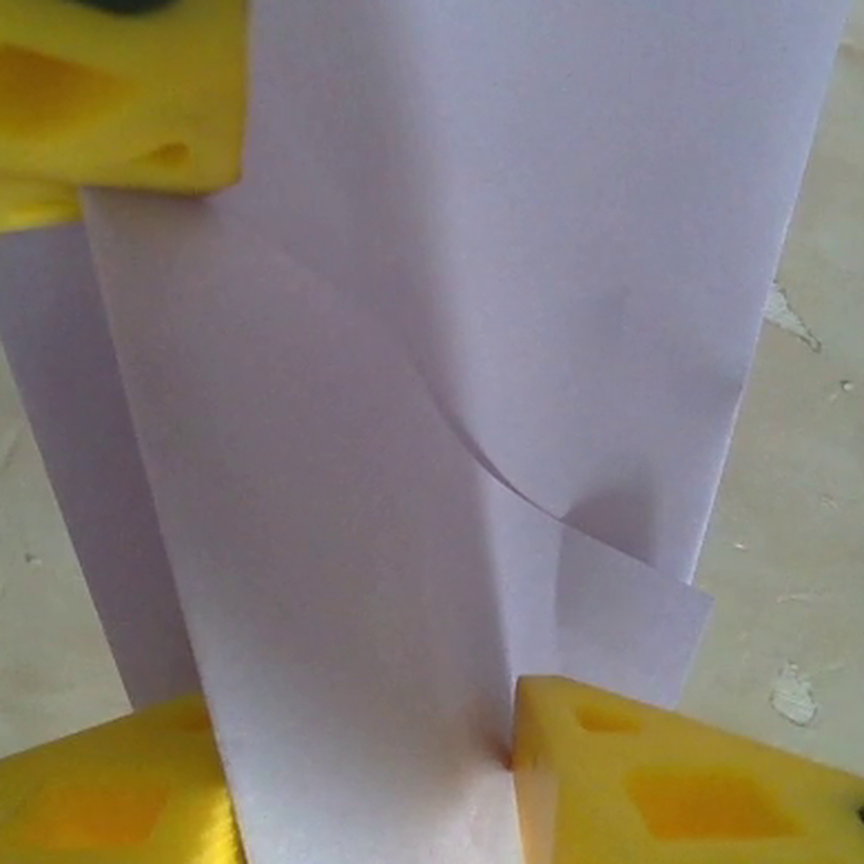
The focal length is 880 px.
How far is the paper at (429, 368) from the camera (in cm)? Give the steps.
True span ≈ 9.8 cm
Edge pixels: (14, 271), (728, 438)
Span in the image = √((728 - 14)² + (438 - 271)²) = 733 px
Depth = focal length × true span / span in the image = 880 × 9.8 / 733 = 11.8 cm
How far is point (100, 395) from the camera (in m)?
0.106
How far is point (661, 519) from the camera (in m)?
0.116
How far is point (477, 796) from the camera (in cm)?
9.1
